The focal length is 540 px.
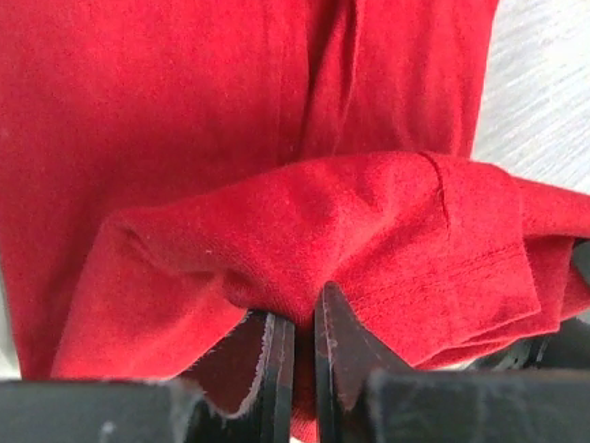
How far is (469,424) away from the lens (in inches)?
1.26

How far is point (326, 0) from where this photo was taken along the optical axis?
0.678 ft

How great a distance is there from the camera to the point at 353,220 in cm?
14.6

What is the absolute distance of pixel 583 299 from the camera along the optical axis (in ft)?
0.737

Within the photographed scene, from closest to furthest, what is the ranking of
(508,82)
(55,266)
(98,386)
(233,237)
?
(98,386) → (233,237) → (55,266) → (508,82)

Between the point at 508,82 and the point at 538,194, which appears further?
the point at 508,82

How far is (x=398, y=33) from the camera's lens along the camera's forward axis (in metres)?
0.236

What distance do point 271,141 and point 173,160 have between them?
0.041 m

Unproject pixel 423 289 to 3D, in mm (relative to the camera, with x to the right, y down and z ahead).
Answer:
(41, 22, 169)

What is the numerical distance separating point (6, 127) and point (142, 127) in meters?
0.041

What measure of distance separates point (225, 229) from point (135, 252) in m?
0.028

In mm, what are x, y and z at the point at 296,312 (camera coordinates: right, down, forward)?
(0, 20, 119)

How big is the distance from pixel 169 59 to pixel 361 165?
0.075 metres

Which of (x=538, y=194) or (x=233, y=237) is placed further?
(x=538, y=194)

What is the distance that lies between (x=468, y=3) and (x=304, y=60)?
10.2 centimetres

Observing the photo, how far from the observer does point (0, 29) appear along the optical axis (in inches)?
5.92

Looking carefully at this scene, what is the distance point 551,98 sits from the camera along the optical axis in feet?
1.150

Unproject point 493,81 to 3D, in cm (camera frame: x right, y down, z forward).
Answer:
(11.5, -8.1, 30.3)

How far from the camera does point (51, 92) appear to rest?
16.1 cm

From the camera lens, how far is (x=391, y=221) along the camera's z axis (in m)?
0.163

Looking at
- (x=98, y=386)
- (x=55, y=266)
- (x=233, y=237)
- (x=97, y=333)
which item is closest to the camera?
(x=98, y=386)

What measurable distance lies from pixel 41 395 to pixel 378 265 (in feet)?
0.437

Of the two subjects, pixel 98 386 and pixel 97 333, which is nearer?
pixel 98 386
